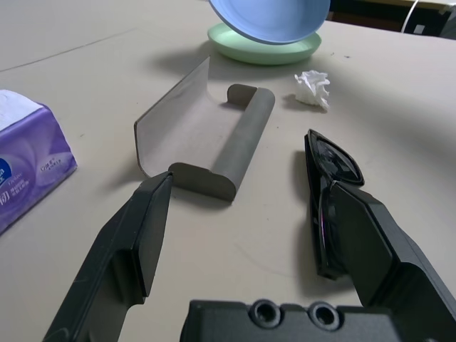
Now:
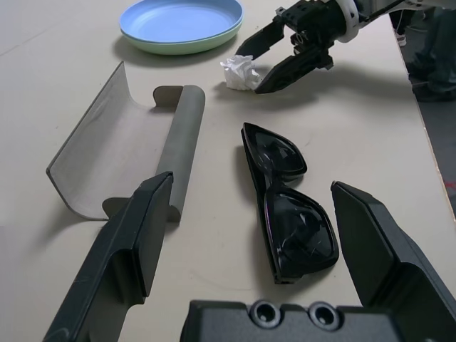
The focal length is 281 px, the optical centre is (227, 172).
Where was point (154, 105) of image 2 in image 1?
[225, 100]
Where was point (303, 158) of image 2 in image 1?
[362, 173]
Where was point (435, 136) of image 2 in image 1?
out of view
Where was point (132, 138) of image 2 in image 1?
[202, 124]
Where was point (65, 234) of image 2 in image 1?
[129, 187]
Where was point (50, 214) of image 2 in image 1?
[119, 168]
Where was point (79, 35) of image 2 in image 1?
[170, 36]
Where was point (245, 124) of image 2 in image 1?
[310, 130]
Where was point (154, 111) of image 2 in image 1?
[224, 106]
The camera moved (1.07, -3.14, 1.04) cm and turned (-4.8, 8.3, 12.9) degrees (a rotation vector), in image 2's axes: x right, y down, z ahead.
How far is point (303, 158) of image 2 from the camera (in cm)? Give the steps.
Match in image 1: (362, 173)
Lens distortion: small
Without the rotation = (362, 173) rotated by (4.8, -8.3, -12.9) degrees = (310, 126)
Shift in y = 126 - 158 = -32 px
Pixels from centre = 126 - 172 = -46 px
Depth = (focal length · move down - pixels from centre · move ahead) / shift = (281 · (-3.14) - (-46) · 1.04) / (-32) = (-882.34 - (-47.84)) / (-32) = -834.5 / (-32) = 26.1 cm
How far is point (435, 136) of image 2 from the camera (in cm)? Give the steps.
Match in image 1: out of view, so can't triangulate
Depth by eye ≈ 146.3 cm
